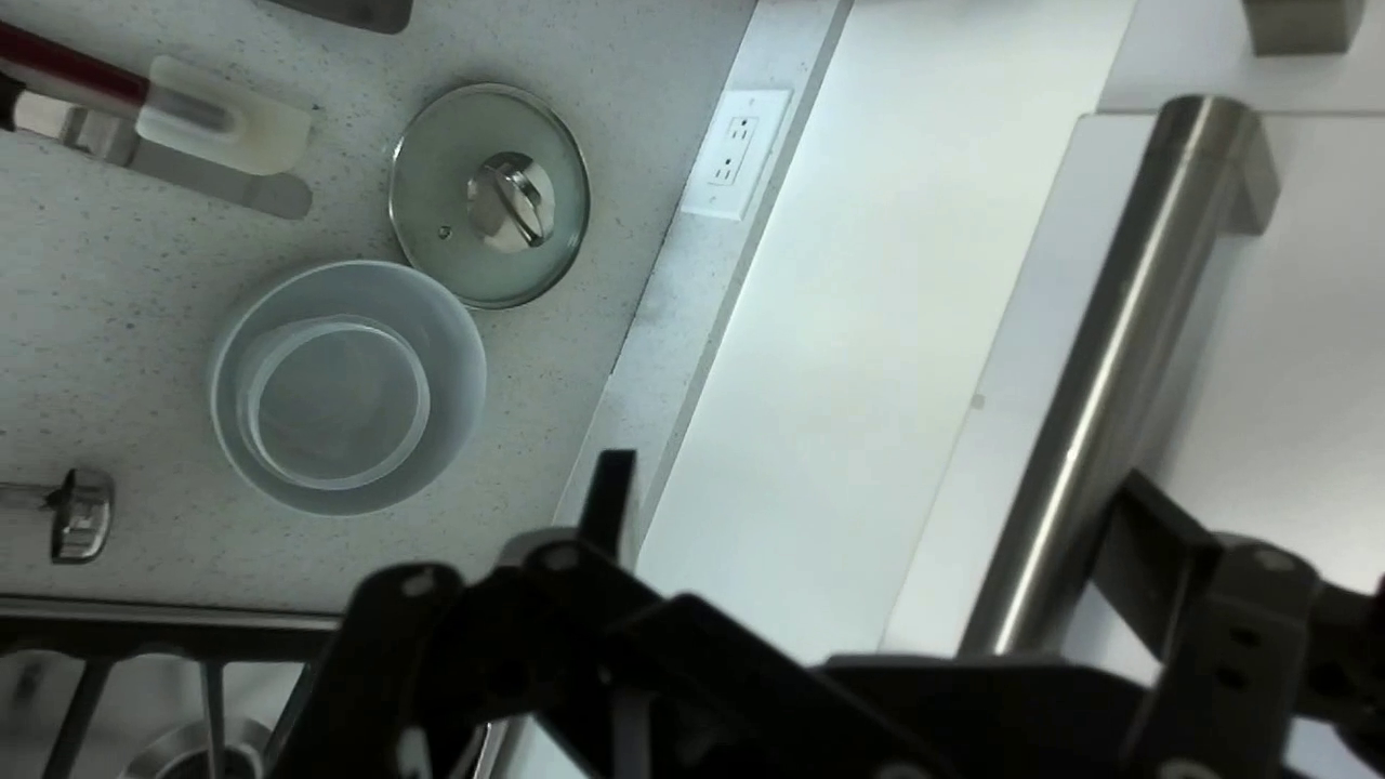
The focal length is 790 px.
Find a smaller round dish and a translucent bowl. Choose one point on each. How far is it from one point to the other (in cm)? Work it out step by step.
Smaller round dish: at (342, 399), depth ≈ 55.1 cm
Translucent bowl: at (453, 391), depth ≈ 59.2 cm
Gap across the image ≈ 6.5 cm
Depth gap = 59.2 - 55.1 = 4.1 cm
Total distance = √(gap across the image² + depth gap²) = √(6.5² + 4.1²) = 7.7 cm
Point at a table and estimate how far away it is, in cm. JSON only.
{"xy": [131, 357], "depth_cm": 49.6}
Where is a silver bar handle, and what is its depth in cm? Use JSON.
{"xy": [1093, 399], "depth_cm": 13.9}
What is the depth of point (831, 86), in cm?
70.0
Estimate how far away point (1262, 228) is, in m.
0.16
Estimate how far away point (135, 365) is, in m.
0.50
